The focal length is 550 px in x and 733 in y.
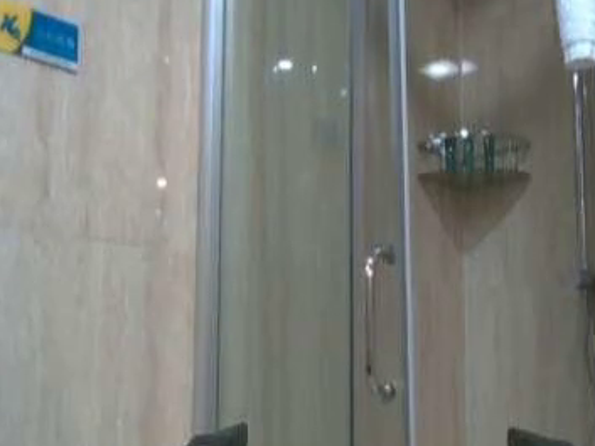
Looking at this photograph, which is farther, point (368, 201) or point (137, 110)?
point (137, 110)

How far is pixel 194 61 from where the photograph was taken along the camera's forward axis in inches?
41.58

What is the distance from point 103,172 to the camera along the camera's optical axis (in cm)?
93.4

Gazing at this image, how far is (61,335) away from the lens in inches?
34.17

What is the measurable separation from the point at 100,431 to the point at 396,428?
476 mm

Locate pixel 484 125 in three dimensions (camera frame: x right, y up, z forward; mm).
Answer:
(531, 207, 1514)

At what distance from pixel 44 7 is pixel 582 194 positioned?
1150 millimetres

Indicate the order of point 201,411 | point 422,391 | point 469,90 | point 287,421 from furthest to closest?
1. point 469,90
2. point 422,391
3. point 287,421
4. point 201,411

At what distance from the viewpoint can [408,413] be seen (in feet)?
2.280

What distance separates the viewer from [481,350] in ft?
4.737

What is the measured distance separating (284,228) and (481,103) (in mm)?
741

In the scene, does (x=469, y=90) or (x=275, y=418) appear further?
(x=469, y=90)

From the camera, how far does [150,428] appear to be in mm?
932

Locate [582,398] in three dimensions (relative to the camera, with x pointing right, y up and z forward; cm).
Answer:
(67.6, -31.0, 122.2)

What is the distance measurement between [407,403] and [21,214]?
599mm

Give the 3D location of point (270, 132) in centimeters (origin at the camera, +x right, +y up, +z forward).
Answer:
(-4.8, 13.6, 112.1)

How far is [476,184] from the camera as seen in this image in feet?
4.922

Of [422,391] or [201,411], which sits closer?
[201,411]

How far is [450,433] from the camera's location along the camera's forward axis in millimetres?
1418

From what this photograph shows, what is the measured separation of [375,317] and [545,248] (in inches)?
32.30

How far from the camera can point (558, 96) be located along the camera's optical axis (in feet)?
4.427

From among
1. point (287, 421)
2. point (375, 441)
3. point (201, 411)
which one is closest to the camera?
point (375, 441)

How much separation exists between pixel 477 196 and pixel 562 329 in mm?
366
